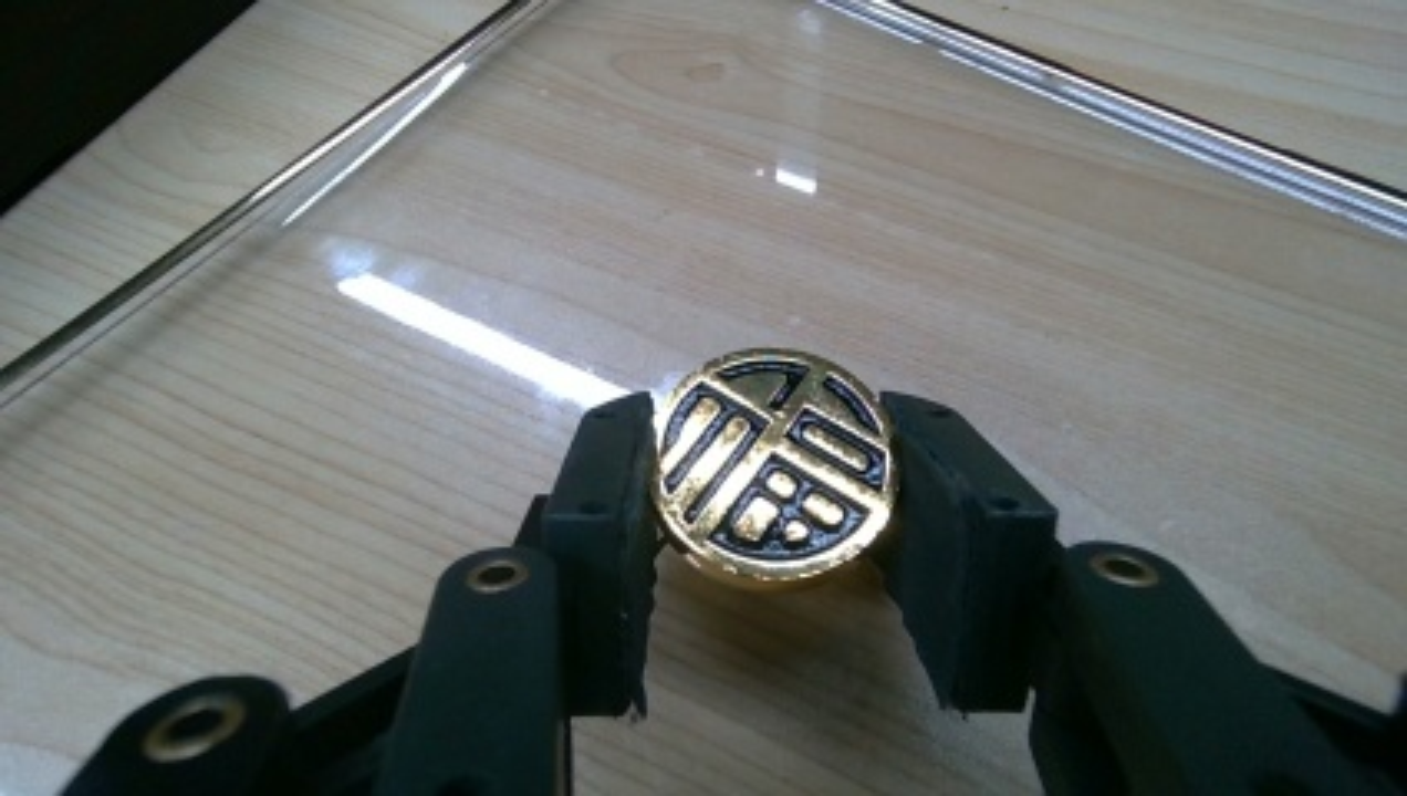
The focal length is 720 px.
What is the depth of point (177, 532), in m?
0.123
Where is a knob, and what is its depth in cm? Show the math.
Location: (774, 462)
Endpoints: (658, 465), (894, 465)
Span in the image = 894 − 658 = 236 px
Actual span ≈ 2.8 cm
Distance = focal length × actual span / span in the image = 720 × 2.8 / 236 = 8.5 cm
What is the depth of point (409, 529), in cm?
12.1
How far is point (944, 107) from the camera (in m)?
0.163
